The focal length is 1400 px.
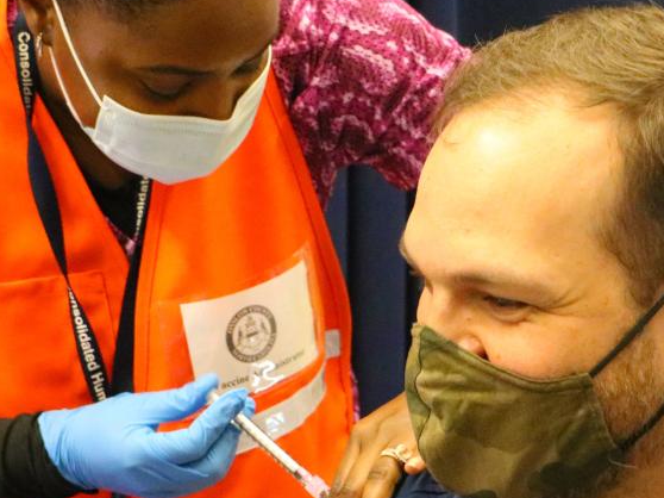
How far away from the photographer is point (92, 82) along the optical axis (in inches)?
49.5

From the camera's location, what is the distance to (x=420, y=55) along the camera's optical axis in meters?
1.44

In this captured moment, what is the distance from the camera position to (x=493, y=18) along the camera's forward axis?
6.90ft

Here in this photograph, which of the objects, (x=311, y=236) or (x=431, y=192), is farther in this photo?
(x=311, y=236)

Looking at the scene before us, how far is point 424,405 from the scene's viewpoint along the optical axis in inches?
41.0

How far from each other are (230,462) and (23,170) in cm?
34

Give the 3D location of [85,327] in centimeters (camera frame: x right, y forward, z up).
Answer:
(-24, 137, -8)

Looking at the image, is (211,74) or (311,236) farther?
(311,236)

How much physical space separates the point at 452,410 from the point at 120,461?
37 cm

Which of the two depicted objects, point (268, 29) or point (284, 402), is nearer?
point (268, 29)

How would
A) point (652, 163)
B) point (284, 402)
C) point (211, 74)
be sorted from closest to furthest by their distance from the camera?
point (652, 163)
point (211, 74)
point (284, 402)

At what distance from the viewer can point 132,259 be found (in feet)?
4.52

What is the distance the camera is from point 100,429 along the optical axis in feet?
4.13

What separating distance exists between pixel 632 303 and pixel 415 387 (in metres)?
0.17

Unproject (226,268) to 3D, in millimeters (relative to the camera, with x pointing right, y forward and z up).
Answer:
(-105, 1399, -20)

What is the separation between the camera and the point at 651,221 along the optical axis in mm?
991

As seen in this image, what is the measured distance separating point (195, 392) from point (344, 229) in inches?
28.4

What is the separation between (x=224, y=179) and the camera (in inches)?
55.0

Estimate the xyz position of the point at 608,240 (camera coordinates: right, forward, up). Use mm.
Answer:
(197, 989, 6)

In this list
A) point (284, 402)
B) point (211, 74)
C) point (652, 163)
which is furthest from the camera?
point (284, 402)

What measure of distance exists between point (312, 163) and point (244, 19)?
0.34 metres

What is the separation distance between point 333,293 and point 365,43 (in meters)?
0.29

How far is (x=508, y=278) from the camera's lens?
3.27 feet
